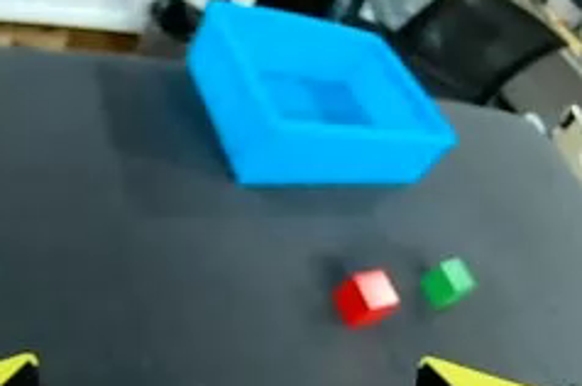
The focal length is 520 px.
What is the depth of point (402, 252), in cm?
44.1
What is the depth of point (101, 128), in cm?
39.0
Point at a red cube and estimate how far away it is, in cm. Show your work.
Position in the image: (365, 296)
Endpoints: (335, 310), (392, 286)
Size in pixels = √((392 − 335)² + (310 − 286)²) = 62 px
True size ≈ 4.5 cm
Distance from the camera = focal length × true size ÷ size in pixels = 520 × 4.5 ÷ 62 = 37.7 cm
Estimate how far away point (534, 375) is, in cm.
40.3
